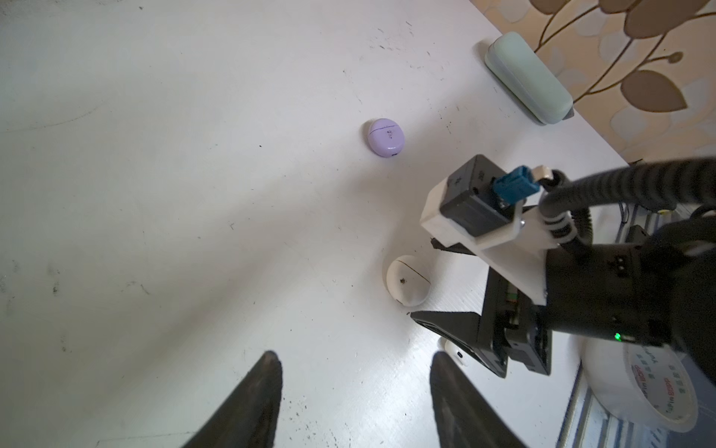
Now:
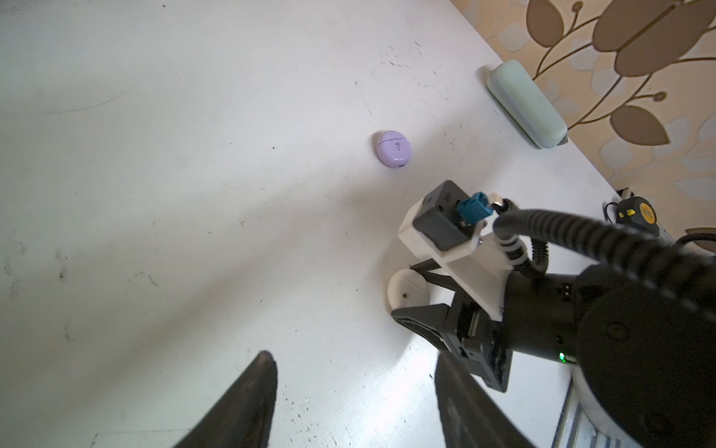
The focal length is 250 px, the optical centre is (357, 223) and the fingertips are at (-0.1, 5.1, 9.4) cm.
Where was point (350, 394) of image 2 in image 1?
[349, 390]
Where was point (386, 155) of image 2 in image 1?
[377, 145]
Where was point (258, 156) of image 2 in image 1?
[246, 155]
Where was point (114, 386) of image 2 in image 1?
[113, 395]
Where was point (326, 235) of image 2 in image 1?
[319, 232]
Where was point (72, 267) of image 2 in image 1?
[64, 281]
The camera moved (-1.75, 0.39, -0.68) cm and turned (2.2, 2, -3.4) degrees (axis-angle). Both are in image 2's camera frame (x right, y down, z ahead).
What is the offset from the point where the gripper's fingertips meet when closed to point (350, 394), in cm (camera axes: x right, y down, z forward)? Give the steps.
Match in image 1: (349, 390)
Lens distortion: small
Without the rotation = (349, 390) rotated by (-2.2, -2, 3.4) degrees = (329, 404)
Shift in x = 329 - 350 = -21 px
Pixels from centre = 329 - 357 = -28 px
Depth = (focal length * move right - pixels from centre * move ahead) / shift = (250 * (-1.75) - (-28) * (-0.68)) / (-21) = (-437.5 - 19.04) / (-21) = -456.54 / (-21) = 21.7 cm
Right of the camera ≈ -0.6 cm
Down from the camera ≈ 13.8 cm
Offset = (right, down, depth) - fingertips = (-0.6, 13.8, 21.7) - (-0.1, 5.1, 9.4) = (-0.5, 8.7, 12.3) cm
Between the fingers? no
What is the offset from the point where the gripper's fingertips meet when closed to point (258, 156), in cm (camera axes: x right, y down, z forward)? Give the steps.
Match in image 1: (246, 155)
Lens distortion: small, but non-square pixels can throw off triangulation
Depth ≈ 27.7 cm
Right of the camera ≈ -11.0 cm
Down from the camera ≈ -7.0 cm
Offset = (right, down, depth) - fingertips = (-11.0, -7.0, 27.7) - (-0.1, 5.1, 9.4) = (-10.9, -12.1, 18.3) cm
Between the fingers? no
